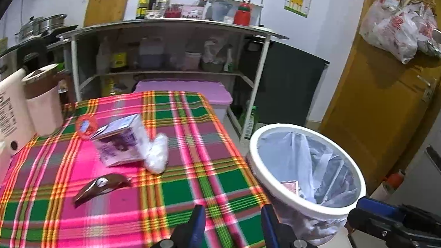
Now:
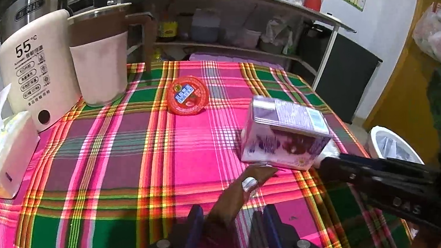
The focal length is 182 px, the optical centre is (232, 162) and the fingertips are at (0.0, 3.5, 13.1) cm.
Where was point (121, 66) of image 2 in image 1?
[56, 110]
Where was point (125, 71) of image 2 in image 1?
[60, 112]
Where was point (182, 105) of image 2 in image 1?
[84, 134]
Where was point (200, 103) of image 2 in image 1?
[94, 131]
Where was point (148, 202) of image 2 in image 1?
[56, 190]
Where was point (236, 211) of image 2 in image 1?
[84, 196]
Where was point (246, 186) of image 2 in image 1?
[100, 183]
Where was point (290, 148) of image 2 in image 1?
[119, 147]
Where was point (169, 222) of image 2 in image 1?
[62, 199]
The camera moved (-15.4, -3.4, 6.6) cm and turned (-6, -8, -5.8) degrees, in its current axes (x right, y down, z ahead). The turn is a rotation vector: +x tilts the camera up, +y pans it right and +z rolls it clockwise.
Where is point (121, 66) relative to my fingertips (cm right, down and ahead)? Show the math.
In image 1: (56, 110)
Lens distortion: too large to triangulate
Depth by eye ≈ 18.4 cm
Right of the camera ≈ -14.7 cm
Down from the camera ≈ -12.6 cm
Offset = (right, down, depth) - fingertips = (-14.7, -12.6, 18.4) - (0.0, 3.5, 13.1) = (-14.7, -16.1, 5.3) cm
Between the fingers? no
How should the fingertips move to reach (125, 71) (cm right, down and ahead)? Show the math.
In image 1: (60, 112)
Lens distortion: too large to triangulate
Depth by eye ≈ 20.0 cm
Right of the camera ≈ -15.0 cm
Down from the camera ≈ -12.7 cm
Offset = (right, down, depth) - fingertips = (-15.0, -12.7, 20.0) - (0.0, 3.5, 13.1) = (-15.0, -16.2, 6.9) cm
Between the fingers? no
